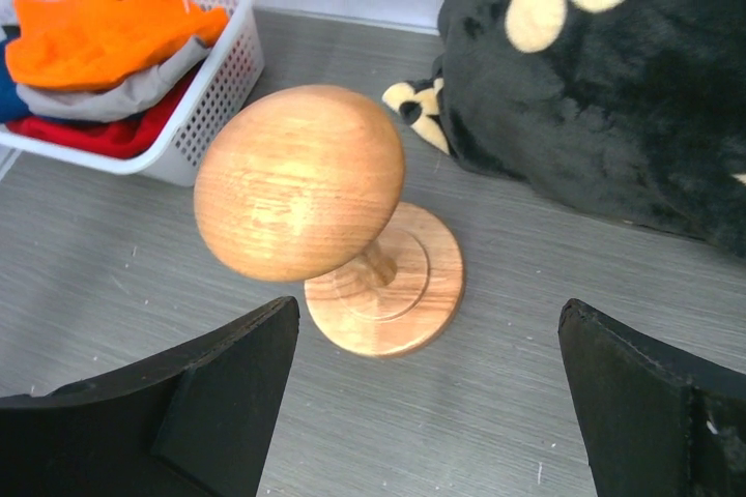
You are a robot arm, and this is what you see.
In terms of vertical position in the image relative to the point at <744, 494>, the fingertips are further up.
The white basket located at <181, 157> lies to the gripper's left.
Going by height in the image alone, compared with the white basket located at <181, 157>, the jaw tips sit lower.
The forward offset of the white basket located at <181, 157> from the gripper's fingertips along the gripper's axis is 291 millimeters.
